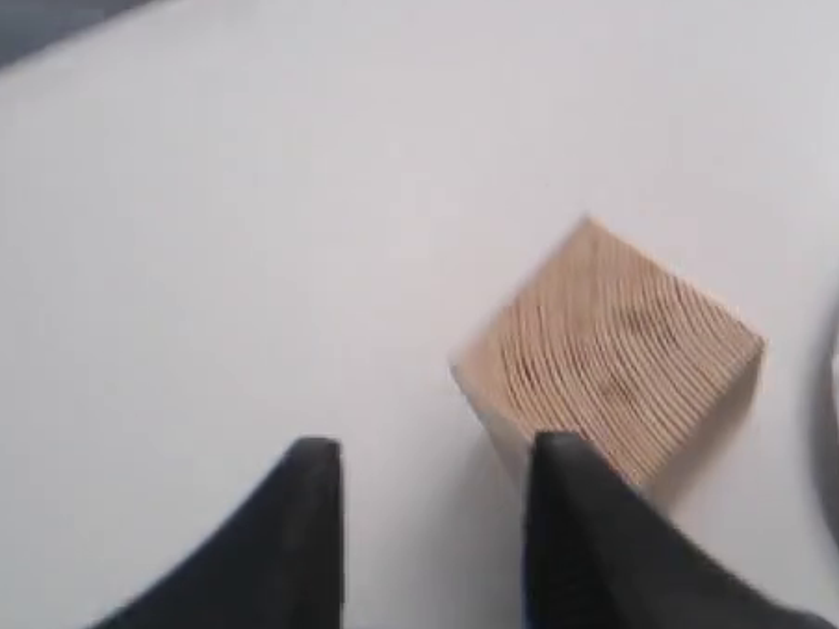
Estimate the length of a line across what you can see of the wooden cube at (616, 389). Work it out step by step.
Actual size ≈ 10.1 cm
Endpoints: (508, 302), (706, 461)
Apparent size = √((706 − 508)² + (461 − 302)²) = 254 px
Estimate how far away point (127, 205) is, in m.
0.529
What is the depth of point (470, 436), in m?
0.416
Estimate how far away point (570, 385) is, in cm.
32.1
